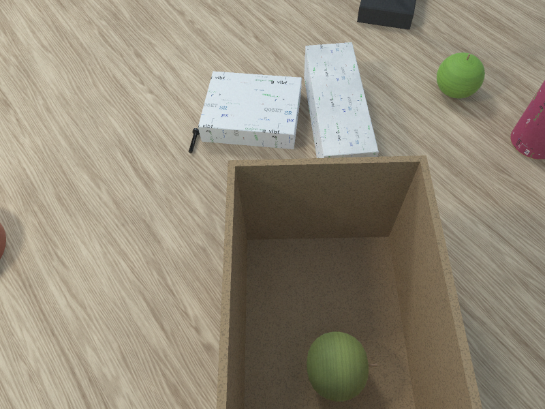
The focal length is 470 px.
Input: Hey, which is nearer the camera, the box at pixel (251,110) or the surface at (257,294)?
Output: The surface at (257,294).
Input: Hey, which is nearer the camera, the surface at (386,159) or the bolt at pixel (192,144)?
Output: The surface at (386,159).
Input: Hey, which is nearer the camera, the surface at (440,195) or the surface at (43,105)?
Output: The surface at (440,195).
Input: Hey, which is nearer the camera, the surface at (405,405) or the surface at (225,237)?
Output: The surface at (225,237).
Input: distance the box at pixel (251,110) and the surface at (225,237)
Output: Approx. 30.7 cm.
